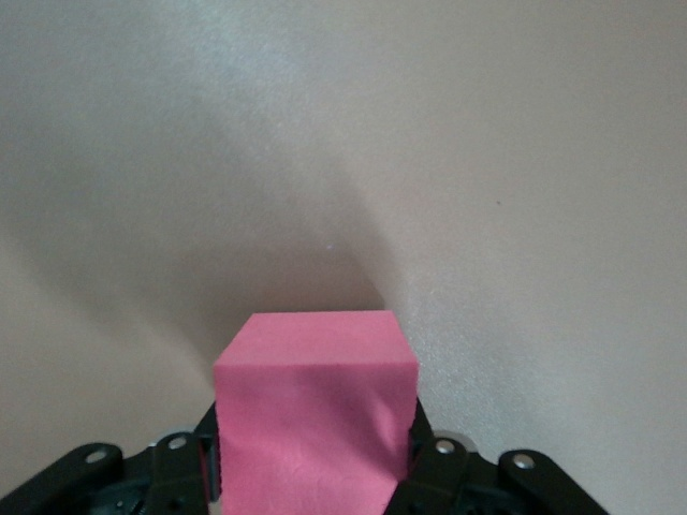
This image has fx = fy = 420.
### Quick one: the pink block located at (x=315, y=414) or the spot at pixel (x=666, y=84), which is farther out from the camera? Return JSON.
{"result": "spot at pixel (x=666, y=84)"}

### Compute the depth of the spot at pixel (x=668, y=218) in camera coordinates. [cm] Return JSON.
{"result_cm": 18.5}

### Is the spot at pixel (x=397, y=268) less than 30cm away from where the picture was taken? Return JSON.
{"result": true}

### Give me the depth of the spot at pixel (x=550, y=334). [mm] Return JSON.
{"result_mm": 191}

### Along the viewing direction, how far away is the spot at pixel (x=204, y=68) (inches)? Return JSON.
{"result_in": 6.4}

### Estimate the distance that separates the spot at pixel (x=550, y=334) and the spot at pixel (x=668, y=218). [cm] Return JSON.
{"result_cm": 7.4}

